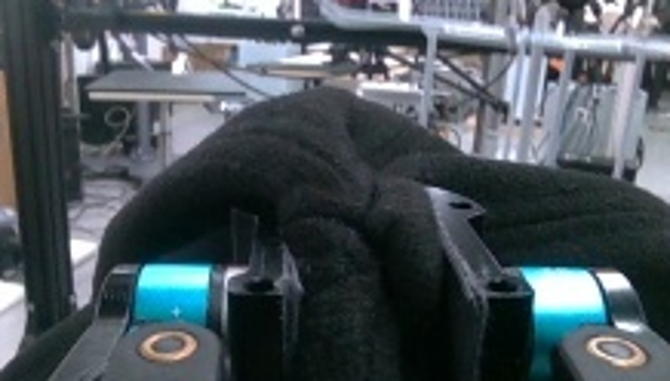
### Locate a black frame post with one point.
29,75

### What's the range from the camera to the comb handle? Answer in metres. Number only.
comb handle not visible

